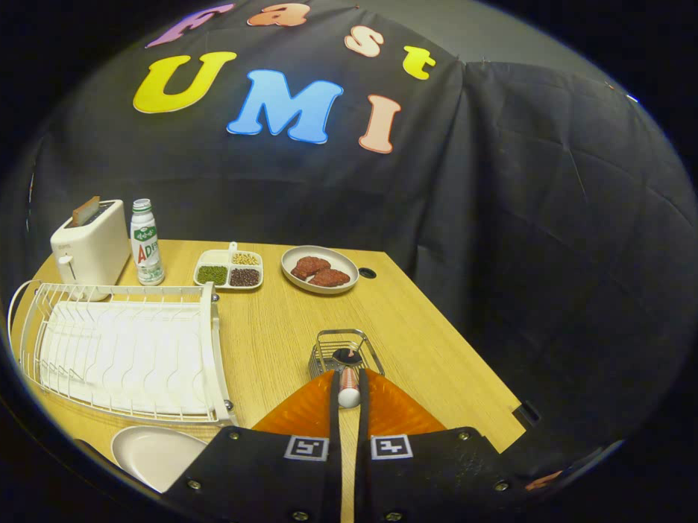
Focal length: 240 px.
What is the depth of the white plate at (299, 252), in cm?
60.0
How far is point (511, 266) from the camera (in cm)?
81.2
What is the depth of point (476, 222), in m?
0.94
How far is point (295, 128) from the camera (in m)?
0.63
